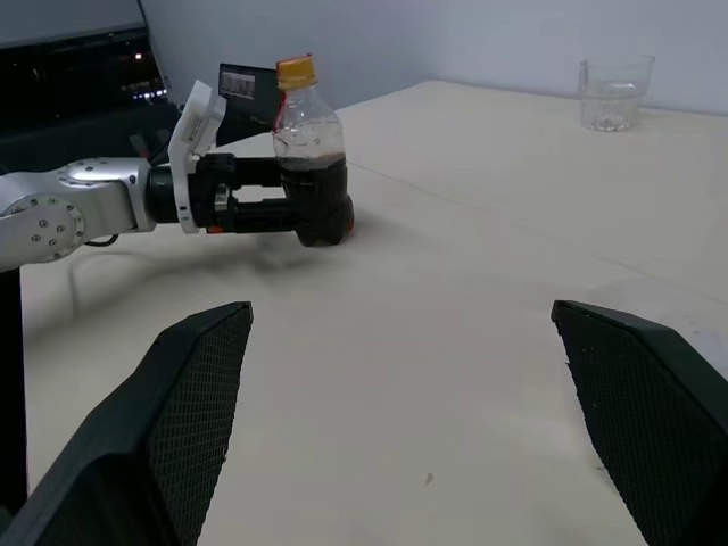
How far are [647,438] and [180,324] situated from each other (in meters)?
0.081

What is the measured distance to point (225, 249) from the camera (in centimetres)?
42.1

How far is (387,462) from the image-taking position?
223 millimetres

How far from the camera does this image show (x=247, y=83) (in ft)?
2.898

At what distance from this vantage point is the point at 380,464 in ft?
0.731

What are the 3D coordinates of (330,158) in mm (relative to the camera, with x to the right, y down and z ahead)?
(-23, -95, 367)

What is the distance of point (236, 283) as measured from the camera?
0.368m

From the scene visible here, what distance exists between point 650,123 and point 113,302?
625 mm

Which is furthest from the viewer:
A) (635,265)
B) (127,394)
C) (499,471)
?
(635,265)

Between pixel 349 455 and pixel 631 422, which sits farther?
pixel 349 455

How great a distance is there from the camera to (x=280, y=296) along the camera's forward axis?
0.346 m

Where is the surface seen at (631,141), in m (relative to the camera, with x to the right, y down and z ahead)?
(0.313, -0.152, 0.509)

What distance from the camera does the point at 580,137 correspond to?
0.540m

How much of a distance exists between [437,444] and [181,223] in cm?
25.8

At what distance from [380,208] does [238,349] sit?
0.358 m

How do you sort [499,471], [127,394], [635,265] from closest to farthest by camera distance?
[127,394], [499,471], [635,265]

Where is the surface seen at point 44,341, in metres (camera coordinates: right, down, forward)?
(-0.245, 0.053, 0.346)

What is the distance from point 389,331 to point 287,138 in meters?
0.174

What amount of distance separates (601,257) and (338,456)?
24.5 cm

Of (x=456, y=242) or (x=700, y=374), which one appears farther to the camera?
(x=456, y=242)

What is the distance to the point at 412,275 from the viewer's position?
1.136ft

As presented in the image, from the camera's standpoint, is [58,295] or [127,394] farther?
[58,295]

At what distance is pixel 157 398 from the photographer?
62mm
